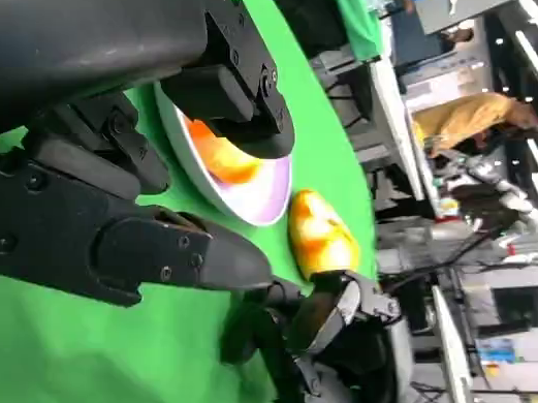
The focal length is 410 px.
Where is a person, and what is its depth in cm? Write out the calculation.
Position in the image: (472, 114)
Edge pixels: (467, 96), (479, 134)
Span in pixels = √((479 − 467)² + (134 − 96)²) = 40 px
Physical span ≈ 28.2 cm
Depth = focal length × physical span ÷ span in pixels = 410 × 28.2 ÷ 40 = 289.1 cm
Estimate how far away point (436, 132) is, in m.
2.854
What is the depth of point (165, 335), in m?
0.223
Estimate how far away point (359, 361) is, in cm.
24.2
